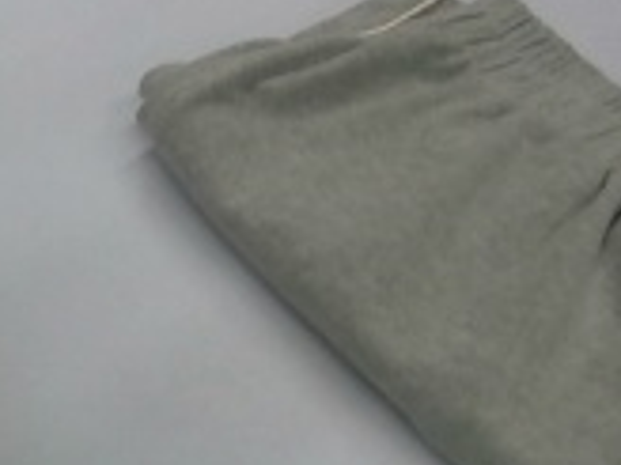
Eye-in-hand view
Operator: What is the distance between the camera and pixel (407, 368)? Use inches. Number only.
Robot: 10.7
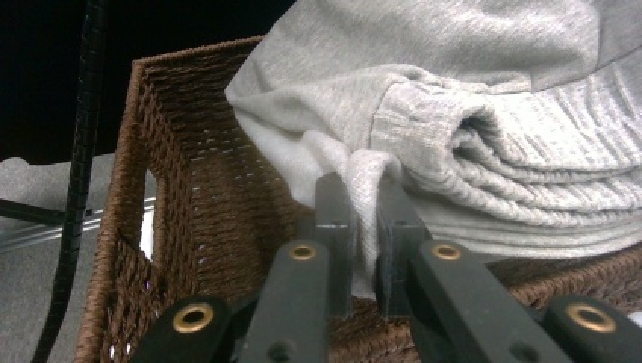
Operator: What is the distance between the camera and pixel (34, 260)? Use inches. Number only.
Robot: 41.8
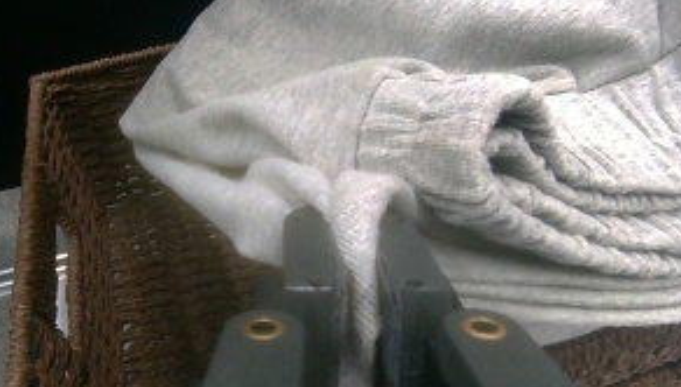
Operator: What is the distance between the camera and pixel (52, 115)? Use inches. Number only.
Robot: 11.2
